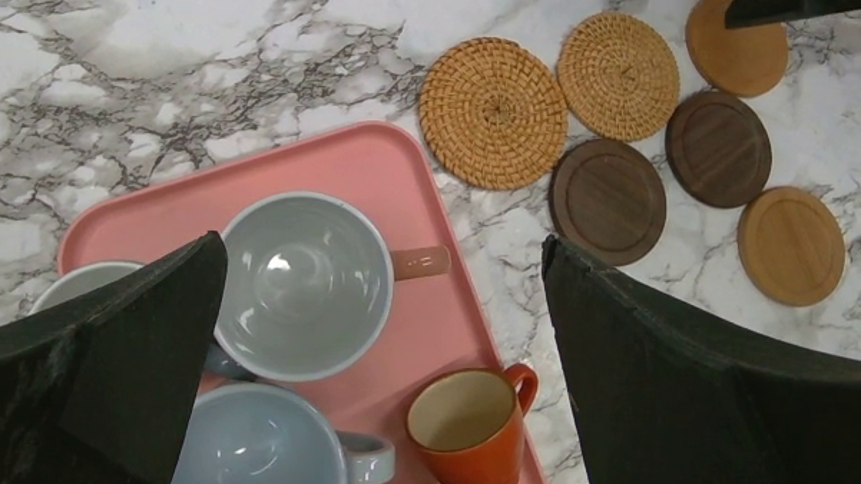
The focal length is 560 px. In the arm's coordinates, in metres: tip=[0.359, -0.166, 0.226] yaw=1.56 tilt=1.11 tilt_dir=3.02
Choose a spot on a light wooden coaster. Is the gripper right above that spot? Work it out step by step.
Light wooden coaster: pixel (493, 112)
Where the gripper would land: (330, 279)
Gap right in the image ≈ 0.113 m
Gap up in the image ≈ 0.116 m
Image right, in the arm's axes = (cos(yaw), sin(yaw)) = (cos(1.56), sin(1.56)) = (0.011, 1.000)
Image up, in the arm's axes = (-sin(yaw), cos(yaw)) = (-1.000, 0.011)
Move = gap right × image right + gap up × image up = 0.113 × (0.011, 1.000) + 0.116 × (-1.000, 0.011) = (-0.115, 0.114) m
Goal = tip + move = (0.359, -0.166) + (-0.115, 0.114) = (0.244, -0.052) m
Length of the move = √((-0.115)² + 0.114²) = 0.162 m
Lined up (within 0.02 m)? 0.162 ≥ 0.02, so no
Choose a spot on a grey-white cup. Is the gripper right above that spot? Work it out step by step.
Grey-white cup: pixel (261, 453)
Where the gripper would land: (330, 279)
Gap right in the image ≈ -0.031 m
Gap up in the image ≈ -0.086 m
Image right, in the arm's axes = (cos(yaw), sin(yaw)) = (cos(1.56), sin(1.56)) = (0.011, 1.000)
Image up, in the arm's axes = (-sin(yaw), cos(yaw)) = (-1.000, 0.011)
Move = gap right × image right + gap up × image up = -0.031 × (0.011, 1.000) + (-0.086) × (-1.000, 0.011) = (0.086, -0.032) m
Goal = tip + move = (0.359, -0.166) + (0.086, -0.032) = (0.445, -0.198) m
Length of the move = √(0.086² + (-0.032)²) = 0.092 m
Lined up (within 0.02 m)? 0.092 ≥ 0.02, so no
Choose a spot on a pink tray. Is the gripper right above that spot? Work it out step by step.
Pink tray: pixel (368, 165)
Where the gripper would land: (330, 279)
Gap right in the image ≈ 0.027 m
Gap up in the image ≈ 0.075 m
Image right, in the arm's axes = (cos(yaw), sin(yaw)) = (cos(1.56), sin(1.56)) = (0.011, 1.000)
Image up, in the arm's axes = (-sin(yaw), cos(yaw)) = (-1.000, 0.011)
Move = gap right × image right + gap up × image up = 0.027 × (0.011, 1.000) + 0.075 × (-1.000, 0.011) = (-0.075, 0.028) m
Goal = tip + move = (0.359, -0.166) + (-0.075, 0.028) = (0.284, -0.138) m
Length of the move = √((-0.075)² + 0.028²) = 0.080 m
Lined up (within 0.02 m)? 0.080 ≥ 0.02, so no
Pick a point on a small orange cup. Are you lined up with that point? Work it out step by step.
Small orange cup: pixel (464, 423)
Where the gripper would land: (330, 279)
Gap right in the image ≈ 0.080 m
Gap up in the image ≈ -0.078 m
Image right, in the arm's axes = (cos(yaw), sin(yaw)) = (cos(1.56), sin(1.56)) = (0.011, 1.000)
Image up, in the arm's axes = (-sin(yaw), cos(yaw)) = (-1.000, 0.011)
Move = gap right × image right + gap up × image up = 0.080 × (0.011, 1.000) + (-0.078) × (-1.000, 0.011) = (0.079, 0.079) m
Goal = tip + move = (0.359, -0.166) + (0.079, 0.079) = (0.438, -0.087) m
Length of the move = √(0.079² + 0.079²) = 0.112 m
Lined up (within 0.02 m)? 0.112 ≥ 0.02, so no
